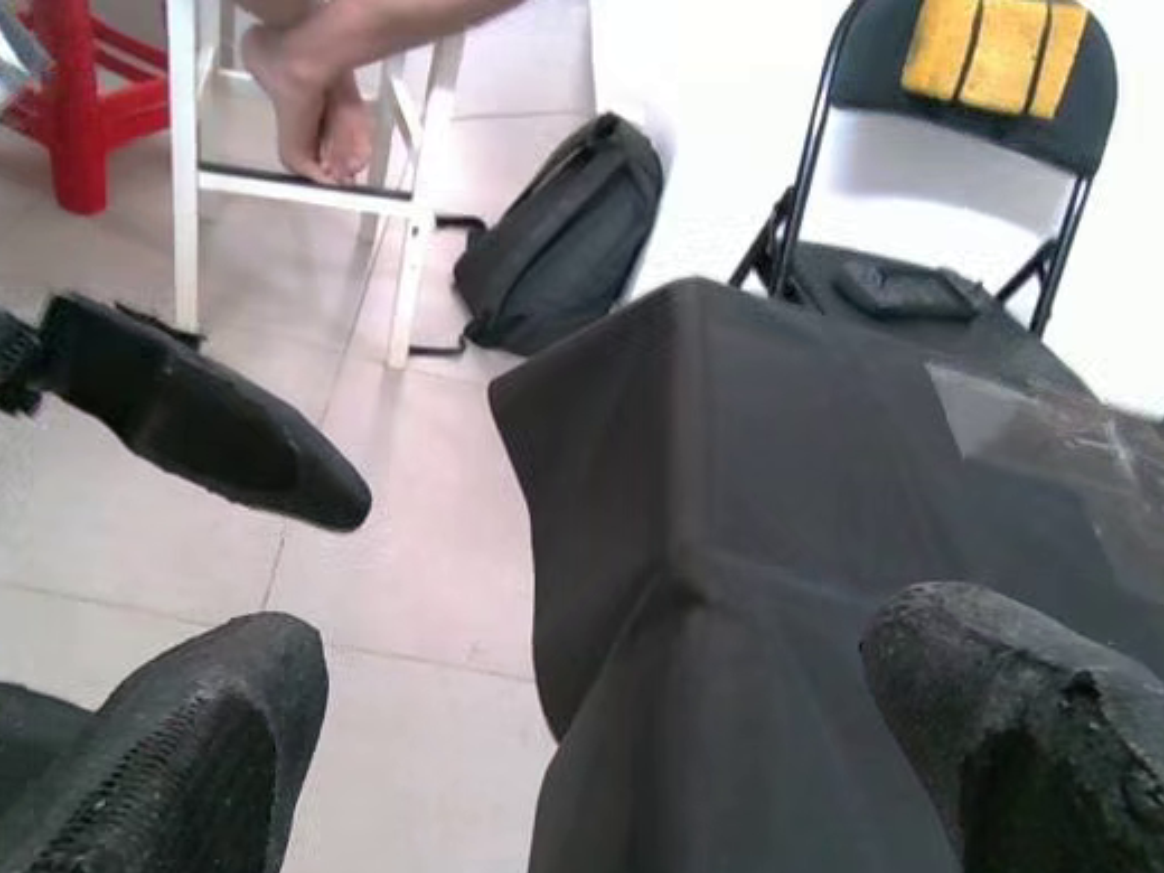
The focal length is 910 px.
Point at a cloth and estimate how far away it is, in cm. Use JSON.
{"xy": [999, 57], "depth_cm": 117.1}
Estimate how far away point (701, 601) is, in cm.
26.0
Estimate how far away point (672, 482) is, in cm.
29.7
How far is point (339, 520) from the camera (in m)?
0.213
